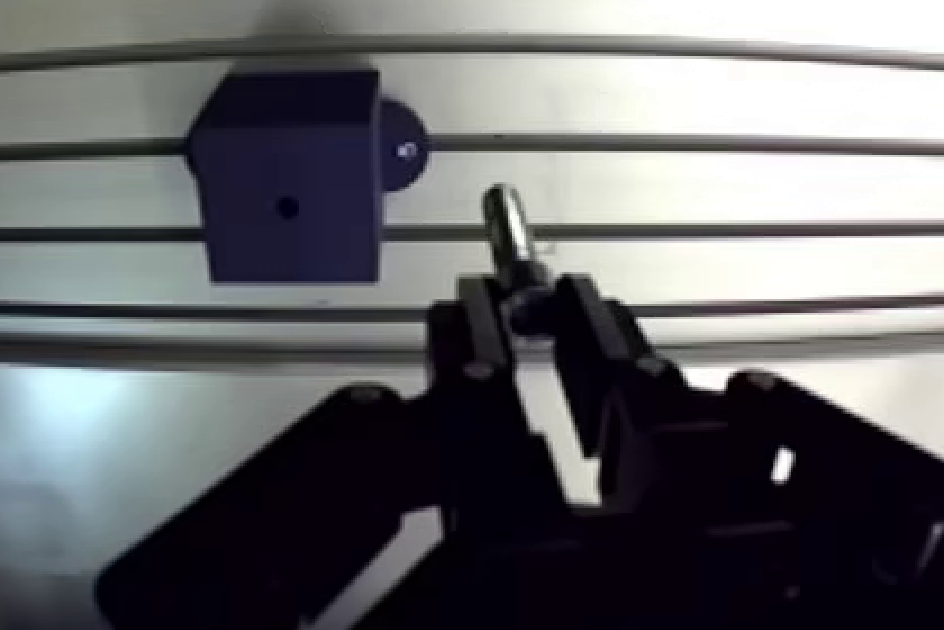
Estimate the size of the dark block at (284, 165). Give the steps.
Physical size ≈ 9.4 cm
Edges: (282, 74), (287, 281)
Size in the image = √((287 − 282)² + (281 − 74)²) = 207 px
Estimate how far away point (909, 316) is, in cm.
45.3
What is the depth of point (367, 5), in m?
0.39
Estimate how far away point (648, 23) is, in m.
0.38
